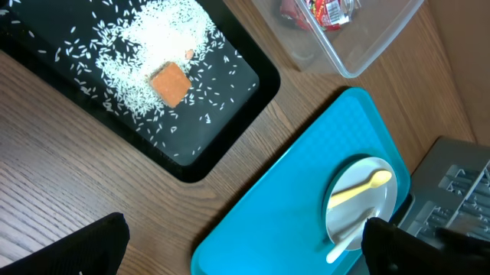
Which way should I jog the tool to line it up with the teal tray at (268, 240), left or right?
A. right
B. left
=> A.
lateral delta fingertips to the black tray at (189, 166)
A. 0.08m left
B. 0.08m right
=> A.
how much up/down does the arm need to go, in the gripper's own frame, to face the teal tray at (268, 240) straight on
A. 0.26m down
B. 0.26m up
=> A.
Report the distance the black tray at (189, 166) lies ahead of the fingertips along the gripper's heading.
A. 1.98m
B. 0.21m
C. 0.94m
D. 0.45m
=> B.
